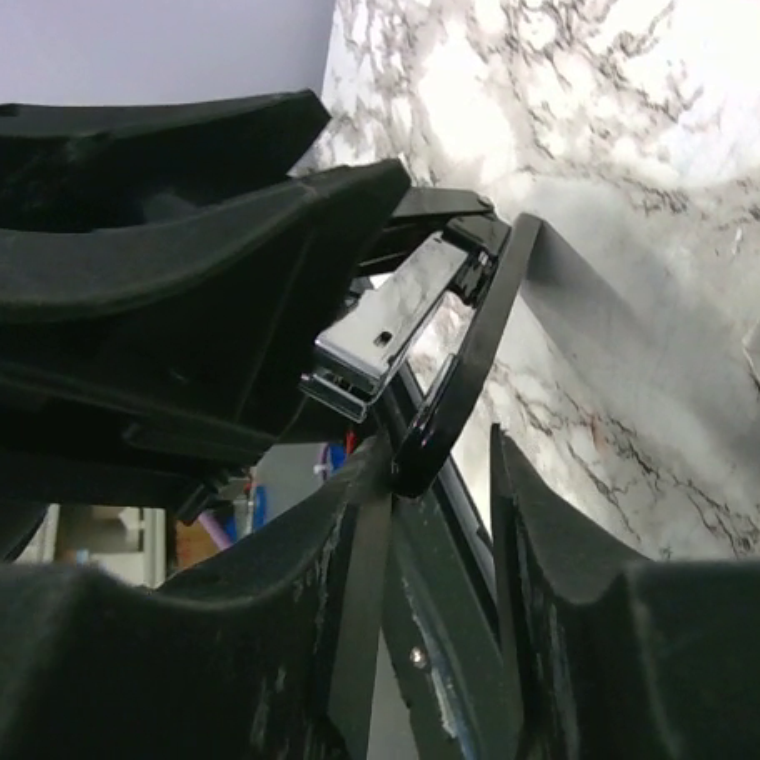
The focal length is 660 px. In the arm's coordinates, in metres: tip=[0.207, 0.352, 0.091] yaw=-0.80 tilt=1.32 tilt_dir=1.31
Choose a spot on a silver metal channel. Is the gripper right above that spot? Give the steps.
Silver metal channel: at (392, 322)
Going straight down, the gripper lands at: (441, 450)
Gap right in the picture: about -0.016 m
Gap up in the picture: about 0.031 m
Picture right, in the arm's axes = (cos(yaw), sin(yaw)) = (cos(-0.80), sin(-0.80)) = (0.697, -0.717)
Picture up, in the arm's axes = (-sin(yaw), cos(yaw)) = (0.717, 0.697)
Move = gap right * picture right + gap up * picture up = -0.016 * (0.697, -0.717) + 0.031 * (0.717, 0.697) = (0.011, 0.033) m
Goal = tip + move = (0.207, 0.352) + (0.011, 0.033) = (0.218, 0.385) m
Length of the move = sqrt(0.011^2 + 0.033^2) = 0.035 m
Lined up (within 0.02 m)? 0.035 >= 0.02, so no
